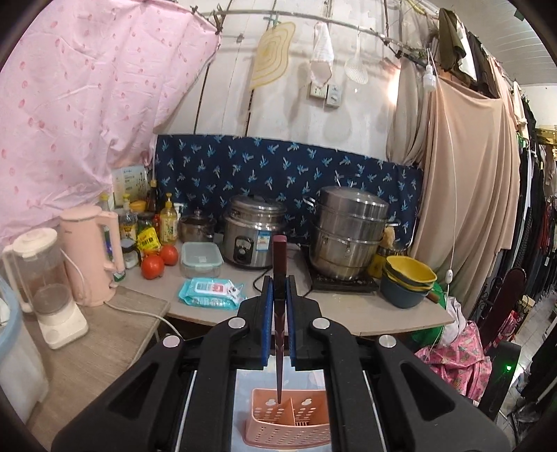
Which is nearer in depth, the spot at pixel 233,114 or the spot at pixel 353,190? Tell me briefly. That's the spot at pixel 353,190.
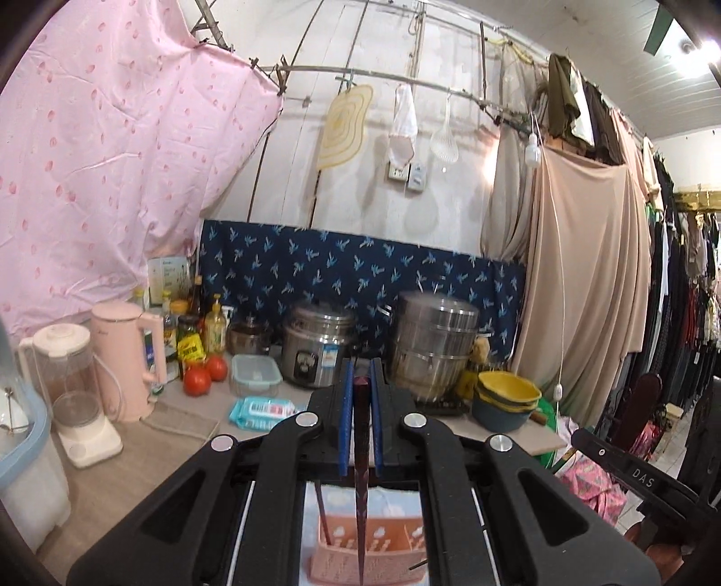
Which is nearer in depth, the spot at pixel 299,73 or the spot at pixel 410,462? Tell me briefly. That's the spot at pixel 410,462.
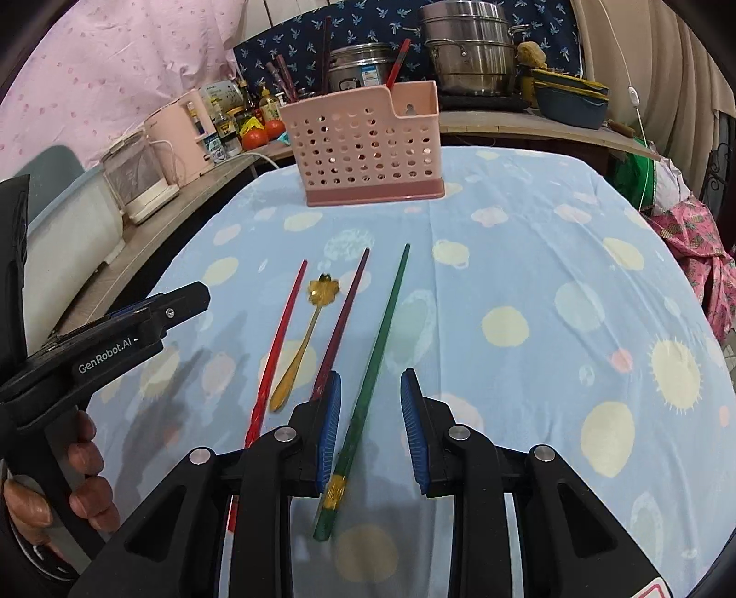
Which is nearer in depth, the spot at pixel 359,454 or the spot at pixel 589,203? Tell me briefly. That's the spot at pixel 359,454.
